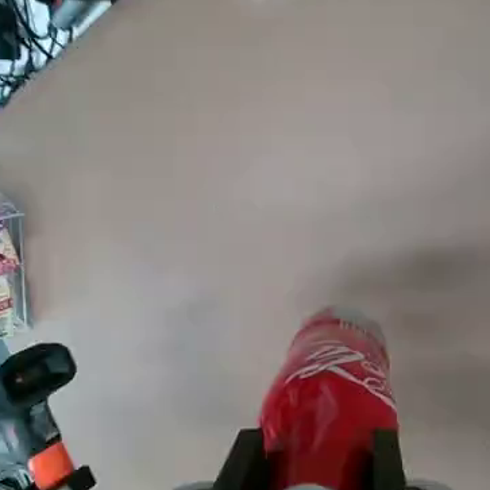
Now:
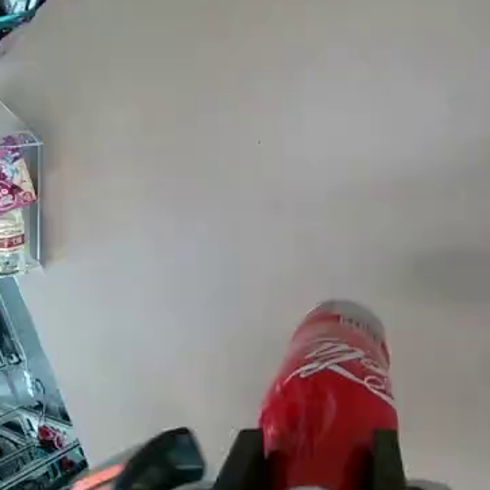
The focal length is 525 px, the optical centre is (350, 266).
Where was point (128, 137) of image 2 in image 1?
[100, 205]
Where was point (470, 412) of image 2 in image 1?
[417, 436]
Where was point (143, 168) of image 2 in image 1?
[116, 233]
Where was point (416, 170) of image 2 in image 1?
[347, 227]
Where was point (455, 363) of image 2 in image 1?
[400, 393]
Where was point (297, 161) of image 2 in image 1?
[248, 223]
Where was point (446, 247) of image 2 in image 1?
[379, 292]
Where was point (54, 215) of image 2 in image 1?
[38, 278]
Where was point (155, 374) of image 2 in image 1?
[142, 421]
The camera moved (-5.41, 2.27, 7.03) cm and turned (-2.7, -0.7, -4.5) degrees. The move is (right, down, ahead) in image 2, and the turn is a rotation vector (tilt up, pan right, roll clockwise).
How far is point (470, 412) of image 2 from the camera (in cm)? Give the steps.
Same point in image 1: (417, 436)
Lens distortion: small
Corrected for the turn = (417, 436) rotated by (2.7, 0.7, 4.5) degrees = (410, 414)
Disparity in x = 410 - 470 = -60 px
Pixels from centre = 410 - 350 = 60 px
Depth = (focal length * move right - pixels from centre * move ahead) / disparity = (525 * (-5.41) - 60 * 7.03) / (-60) = (-2840.25 - 421.8) / (-60) = -3262.05 / (-60) = 54.4 cm
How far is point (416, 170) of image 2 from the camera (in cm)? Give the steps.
Same point in image 1: (347, 227)
Lens distortion: small
Corrected for the turn = (347, 227) rotated by (2.7, 0.7, 4.5) degrees = (357, 202)
Disparity in x = 357 - 416 = -59 px
Pixels from centre = 357 - 350 = 7 px
Depth = (focal length * move right - pixels from centre * move ahead) / disparity = (525 * (-5.41) - 7 * 7.03) / (-59) = (-2840.25 - 49.21) / (-59) = -2889.46 / (-59) = 49.0 cm
